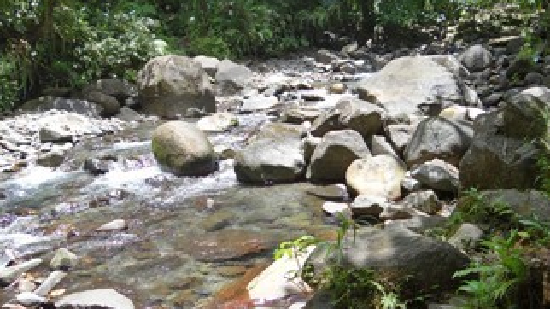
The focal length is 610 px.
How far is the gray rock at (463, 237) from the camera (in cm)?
407.6
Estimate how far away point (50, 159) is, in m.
7.352
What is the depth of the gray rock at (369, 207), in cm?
559.4
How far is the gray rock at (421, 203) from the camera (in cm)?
552.3
